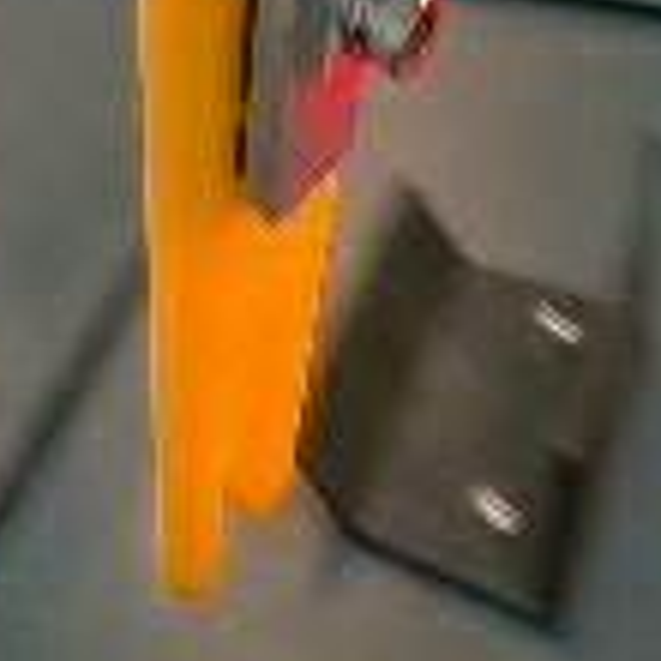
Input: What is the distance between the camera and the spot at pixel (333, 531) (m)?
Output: Roughly 0.374 meters from the viewpoint.
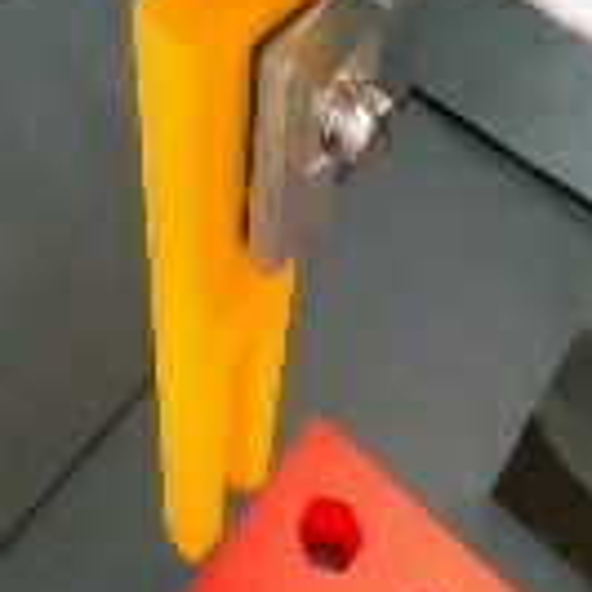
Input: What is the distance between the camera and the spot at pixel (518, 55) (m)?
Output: Roughly 0.619 meters from the viewpoint.
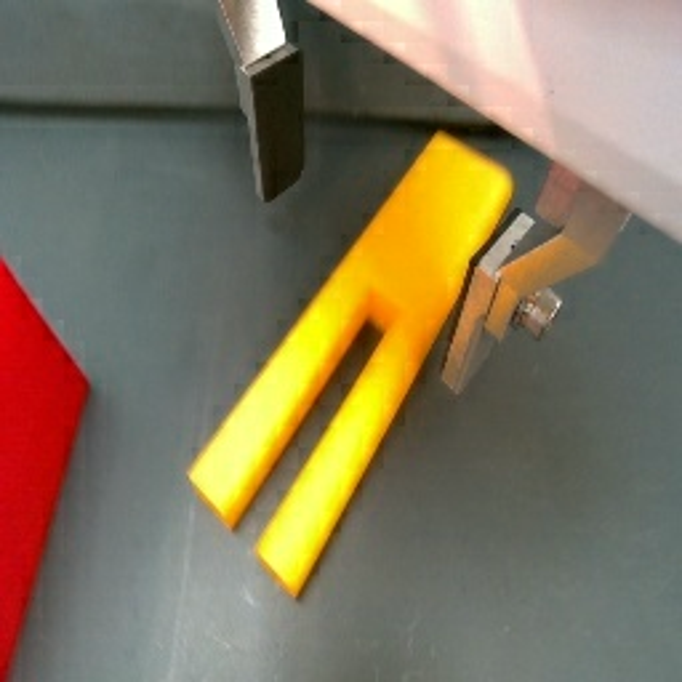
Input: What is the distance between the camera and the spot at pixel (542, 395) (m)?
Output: Roughly 0.148 meters from the viewpoint.
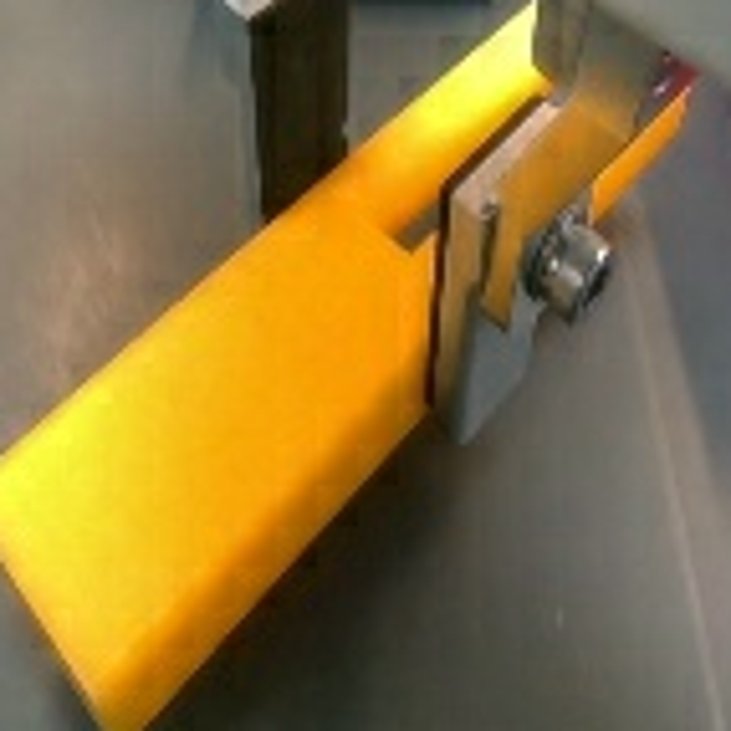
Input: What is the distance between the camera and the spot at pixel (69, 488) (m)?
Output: Roughly 0.114 meters from the viewpoint.
